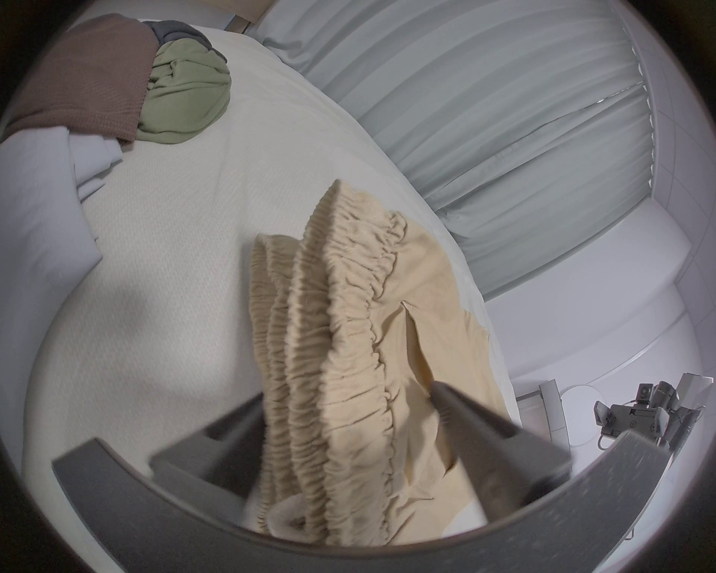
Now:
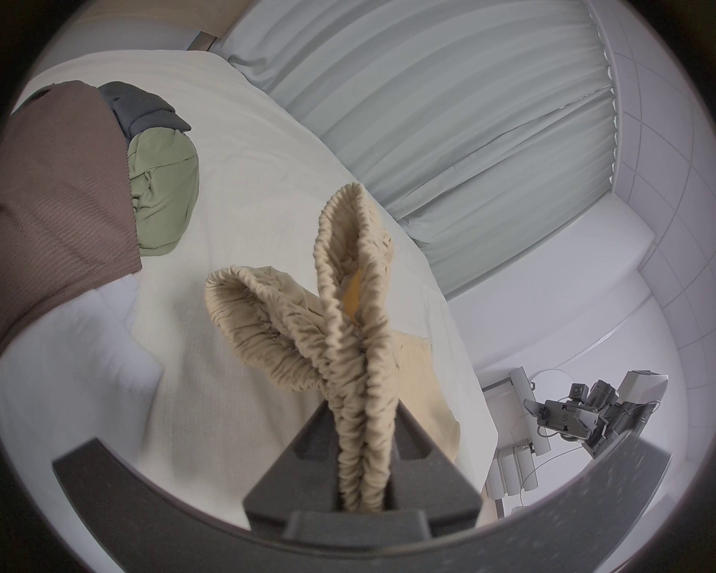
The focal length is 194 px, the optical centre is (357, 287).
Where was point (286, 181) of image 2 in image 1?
[325, 134]
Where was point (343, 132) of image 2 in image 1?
[381, 115]
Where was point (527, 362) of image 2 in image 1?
[558, 376]
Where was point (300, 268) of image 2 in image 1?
hidden
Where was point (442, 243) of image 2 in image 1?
[481, 238]
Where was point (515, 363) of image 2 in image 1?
[547, 375]
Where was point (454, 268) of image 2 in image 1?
[491, 267]
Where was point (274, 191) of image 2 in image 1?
[312, 135]
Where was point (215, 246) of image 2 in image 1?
[234, 152]
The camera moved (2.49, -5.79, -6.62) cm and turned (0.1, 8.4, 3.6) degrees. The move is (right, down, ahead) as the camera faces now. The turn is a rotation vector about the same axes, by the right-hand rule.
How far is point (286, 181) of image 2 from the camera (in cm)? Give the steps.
In image 1: (325, 134)
Lens distortion: too large to triangulate
Depth ≈ 34.2 cm
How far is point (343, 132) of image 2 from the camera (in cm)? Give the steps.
In image 1: (381, 115)
Lens distortion: too large to triangulate
Depth ≈ 85.0 cm
